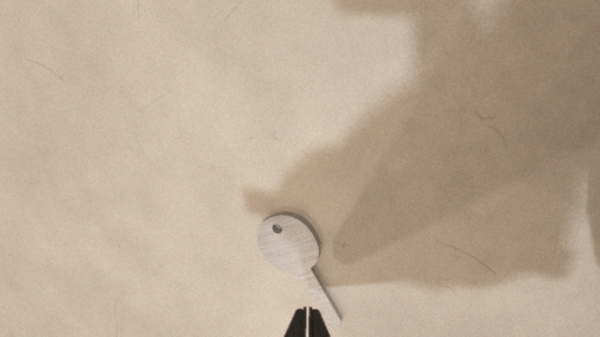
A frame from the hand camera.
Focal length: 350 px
From the viewpoint, the spot at (x=1, y=84) is farther than the spot at (x=394, y=286) by approximately 3.6 cm.
The key at (x=297, y=256) has a depth from the camera of 12.9 cm.
Judging by eye, the spot at (x=216, y=14) is 11.1 cm from the camera.
The distance from the camera to the spot at (x=99, y=127) is 14.6 cm.
Of the spot at (x=88, y=295) and the spot at (x=355, y=195), the one nearer the lens is the spot at (x=355, y=195).
The key at (x=297, y=256) and the spot at (x=355, y=195) are 3.4 cm apart.
The direct distance between the spot at (x=1, y=84) and the spot at (x=88, y=295) works out to 11.6 cm.
The spot at (x=552, y=256) has a depth from the camera of 10.0 cm.
